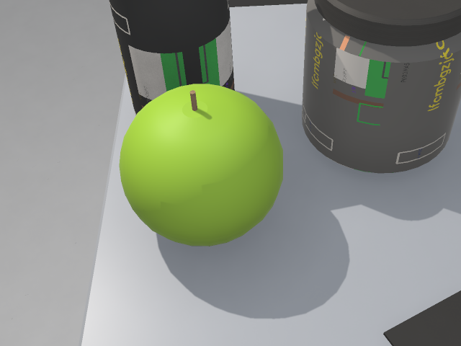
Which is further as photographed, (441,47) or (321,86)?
(321,86)

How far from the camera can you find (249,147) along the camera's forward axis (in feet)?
0.917

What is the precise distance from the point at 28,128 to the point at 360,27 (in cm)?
137.3

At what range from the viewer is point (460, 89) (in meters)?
0.320

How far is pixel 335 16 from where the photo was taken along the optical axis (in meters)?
0.291

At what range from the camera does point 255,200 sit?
28.5 cm

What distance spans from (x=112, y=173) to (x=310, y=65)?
13.0cm

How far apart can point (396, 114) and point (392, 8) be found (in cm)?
5.5

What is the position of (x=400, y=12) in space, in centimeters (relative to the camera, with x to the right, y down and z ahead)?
(7.6, -7.2, 27.8)

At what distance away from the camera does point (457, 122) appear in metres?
0.375

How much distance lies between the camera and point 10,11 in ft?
6.206

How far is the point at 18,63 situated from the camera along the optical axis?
1.714 m

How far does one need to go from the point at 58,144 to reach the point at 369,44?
129.6cm

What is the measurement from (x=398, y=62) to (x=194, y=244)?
128mm

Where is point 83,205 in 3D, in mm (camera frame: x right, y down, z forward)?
(-324, 71, 1362)

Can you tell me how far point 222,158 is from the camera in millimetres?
273

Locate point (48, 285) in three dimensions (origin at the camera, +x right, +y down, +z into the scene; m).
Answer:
(-0.361, 0.224, 1.228)

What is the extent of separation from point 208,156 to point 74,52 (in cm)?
156.0

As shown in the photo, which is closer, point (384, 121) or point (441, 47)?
point (441, 47)

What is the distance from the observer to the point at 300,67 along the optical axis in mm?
418
